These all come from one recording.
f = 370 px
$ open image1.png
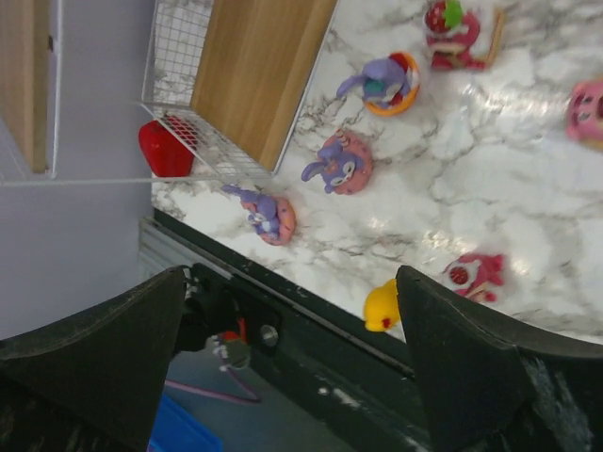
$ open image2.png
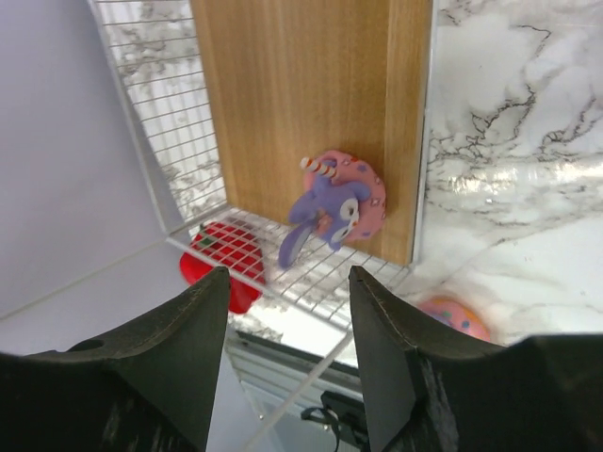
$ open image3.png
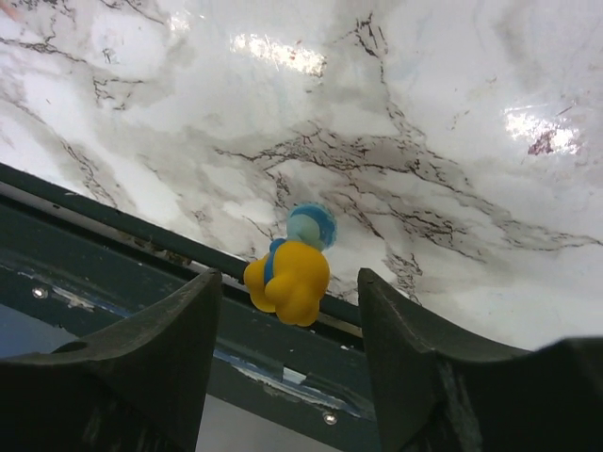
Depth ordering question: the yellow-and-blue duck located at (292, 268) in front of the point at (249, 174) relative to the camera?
yes
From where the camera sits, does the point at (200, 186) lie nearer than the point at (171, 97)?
no
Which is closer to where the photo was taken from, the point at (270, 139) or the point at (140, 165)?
the point at (270, 139)
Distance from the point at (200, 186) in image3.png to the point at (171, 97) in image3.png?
4.3 cm
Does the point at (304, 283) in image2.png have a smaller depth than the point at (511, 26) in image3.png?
no
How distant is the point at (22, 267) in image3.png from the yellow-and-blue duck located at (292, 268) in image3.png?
25.4 cm
